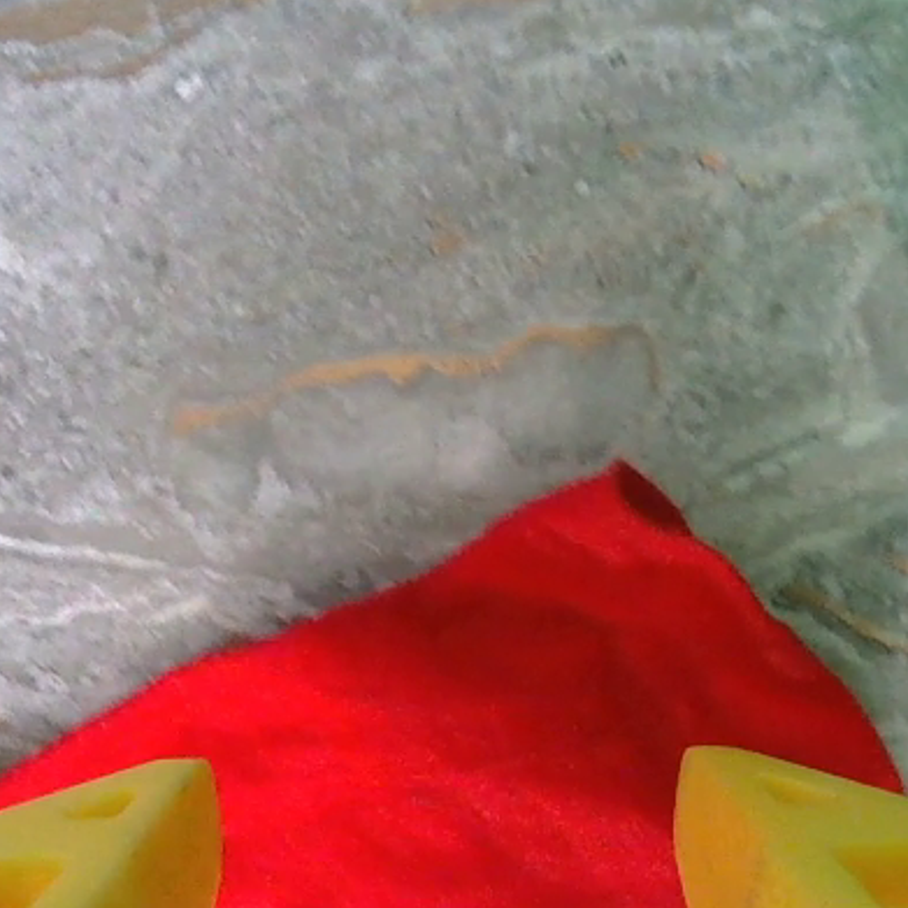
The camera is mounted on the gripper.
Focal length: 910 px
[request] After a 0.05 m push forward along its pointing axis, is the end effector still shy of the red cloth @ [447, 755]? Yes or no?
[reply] No.
